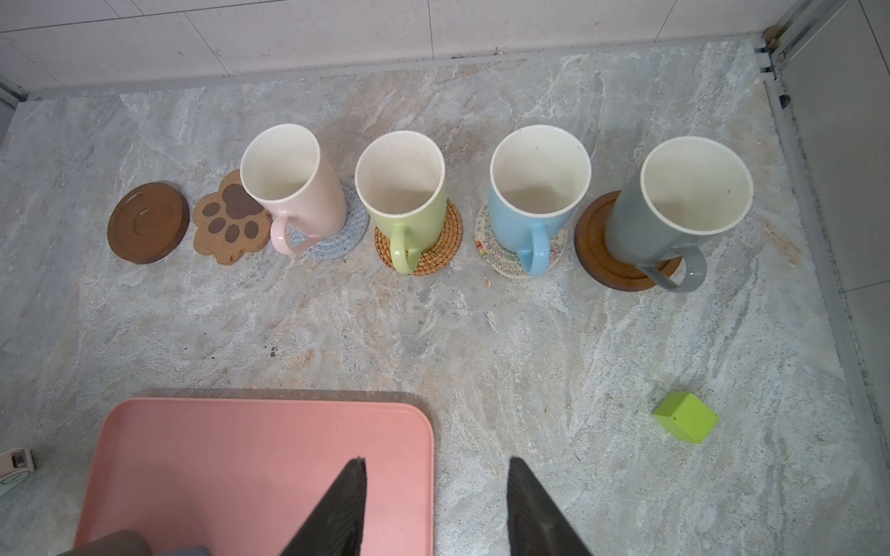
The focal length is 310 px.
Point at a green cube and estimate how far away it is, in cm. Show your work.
Position in the image: (684, 415)
Edge pixels: (671, 433), (700, 400)
Apparent span = √((700 - 671)² + (433 - 400)²) = 44 px
Actual span ≈ 3.8 cm
Depth = focal length · actual span / apparent span = 310 · 3.8 / 44 = 26.8 cm
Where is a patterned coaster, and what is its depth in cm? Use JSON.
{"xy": [505, 261], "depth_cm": 35.7}
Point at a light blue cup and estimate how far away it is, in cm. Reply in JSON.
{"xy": [526, 172], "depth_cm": 31.3}
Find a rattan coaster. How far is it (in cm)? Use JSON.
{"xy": [440, 253], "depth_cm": 36.9}
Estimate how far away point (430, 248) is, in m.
0.372
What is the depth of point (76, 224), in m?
0.461
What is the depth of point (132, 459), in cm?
36.2
